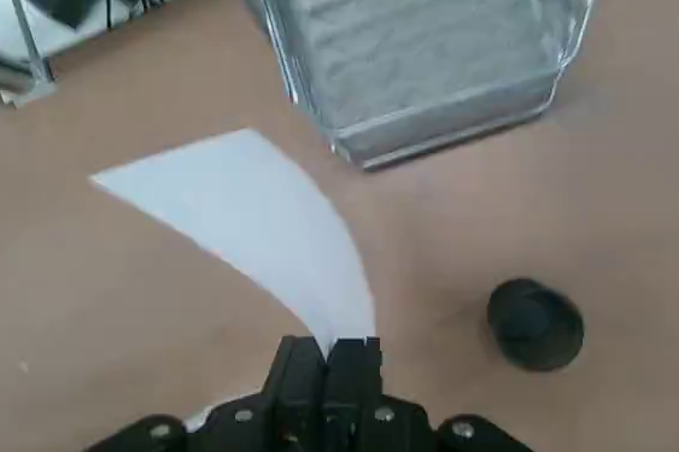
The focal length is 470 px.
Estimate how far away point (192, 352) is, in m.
0.649
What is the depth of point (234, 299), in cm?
63.8
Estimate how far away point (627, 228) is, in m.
0.559
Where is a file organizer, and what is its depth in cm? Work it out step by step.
Position in the image: (416, 30)
Edge pixels: (273, 45), (580, 45)
Span in the image = 580 - 273 = 307 px
Real span ≈ 27.4 cm
Distance = focal length × real span / span in the image = 470 × 27.4 / 307 = 41.9 cm
